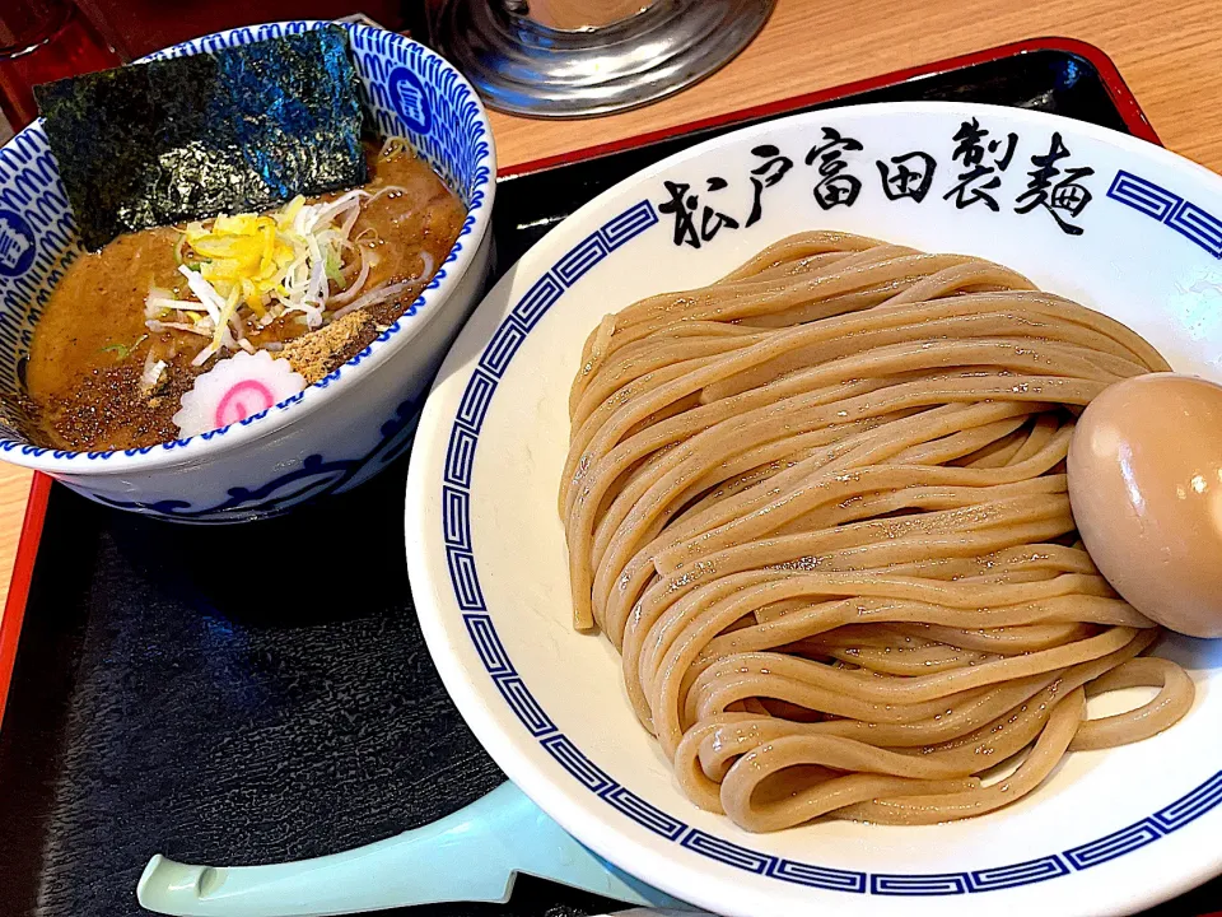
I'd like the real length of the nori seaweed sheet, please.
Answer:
8.8 cm.
